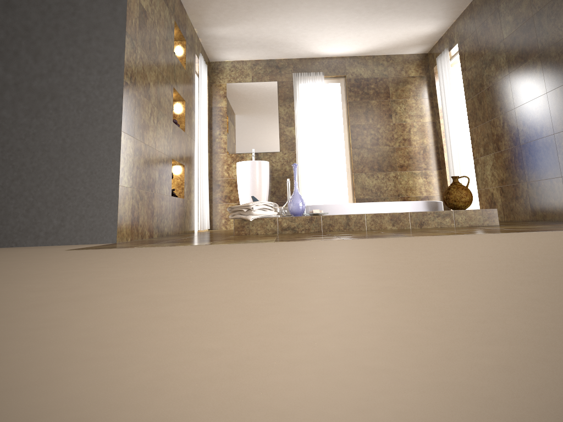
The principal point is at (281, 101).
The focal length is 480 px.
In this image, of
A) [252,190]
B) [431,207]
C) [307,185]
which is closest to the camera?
[431,207]

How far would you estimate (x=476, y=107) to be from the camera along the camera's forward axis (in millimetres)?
5530

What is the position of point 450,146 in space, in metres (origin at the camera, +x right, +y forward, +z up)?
(2.24, 6.30, -0.60)

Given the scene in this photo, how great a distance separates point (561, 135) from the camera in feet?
12.7

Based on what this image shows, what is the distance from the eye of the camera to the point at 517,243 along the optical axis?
1.54m

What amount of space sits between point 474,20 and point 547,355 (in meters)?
5.65

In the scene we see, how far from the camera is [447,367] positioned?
1.08 feet

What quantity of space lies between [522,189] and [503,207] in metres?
0.49

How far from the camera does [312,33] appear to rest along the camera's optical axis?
20.8 ft

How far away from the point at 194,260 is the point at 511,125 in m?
4.20

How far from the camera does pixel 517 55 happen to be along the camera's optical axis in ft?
14.9

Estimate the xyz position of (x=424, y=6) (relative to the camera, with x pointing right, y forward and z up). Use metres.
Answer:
(1.69, 5.64, 1.13)

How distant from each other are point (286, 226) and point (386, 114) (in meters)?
3.87

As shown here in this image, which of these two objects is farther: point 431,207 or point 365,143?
point 365,143

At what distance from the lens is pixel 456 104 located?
682 centimetres

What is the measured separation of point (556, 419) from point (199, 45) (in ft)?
20.7

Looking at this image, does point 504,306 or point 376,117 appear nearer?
point 504,306

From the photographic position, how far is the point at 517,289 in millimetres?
645

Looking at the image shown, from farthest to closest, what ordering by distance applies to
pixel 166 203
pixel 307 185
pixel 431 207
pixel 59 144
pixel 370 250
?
pixel 307 185 → pixel 166 203 → pixel 431 207 → pixel 59 144 → pixel 370 250

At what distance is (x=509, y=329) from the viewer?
0.43 metres

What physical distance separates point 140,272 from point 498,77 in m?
4.70

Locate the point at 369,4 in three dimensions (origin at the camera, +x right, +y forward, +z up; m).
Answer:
(1.02, 5.53, 1.14)

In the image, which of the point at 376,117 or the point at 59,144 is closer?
the point at 59,144
